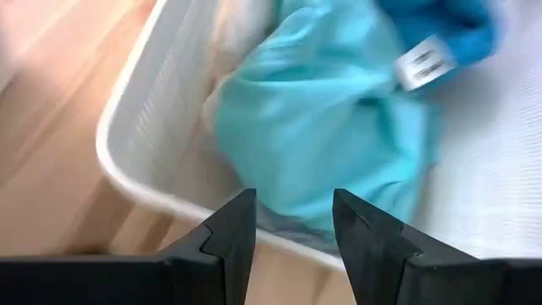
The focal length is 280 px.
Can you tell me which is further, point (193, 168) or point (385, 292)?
point (193, 168)

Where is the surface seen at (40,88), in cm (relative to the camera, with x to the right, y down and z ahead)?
(-24.5, -7.0, 28.5)

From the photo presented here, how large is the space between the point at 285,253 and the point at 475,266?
317mm

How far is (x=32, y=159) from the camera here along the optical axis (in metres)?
0.269

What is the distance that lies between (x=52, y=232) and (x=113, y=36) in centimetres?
22.7

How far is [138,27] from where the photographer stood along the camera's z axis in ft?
1.114

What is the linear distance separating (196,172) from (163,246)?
0.286 ft

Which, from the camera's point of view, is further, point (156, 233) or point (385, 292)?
point (156, 233)

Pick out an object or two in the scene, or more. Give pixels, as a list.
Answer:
- turquoise garment (322,127)
- white label (421,63)

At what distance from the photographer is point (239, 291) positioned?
0.246 ft

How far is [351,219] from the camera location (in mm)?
85

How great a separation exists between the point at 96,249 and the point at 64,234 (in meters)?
0.033

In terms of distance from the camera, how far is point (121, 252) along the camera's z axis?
0.280 m

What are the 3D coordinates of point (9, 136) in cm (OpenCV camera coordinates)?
(-25.9, -1.8, 26.7)

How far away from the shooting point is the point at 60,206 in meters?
0.269

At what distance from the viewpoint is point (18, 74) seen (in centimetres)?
28.1

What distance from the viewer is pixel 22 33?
29.1cm
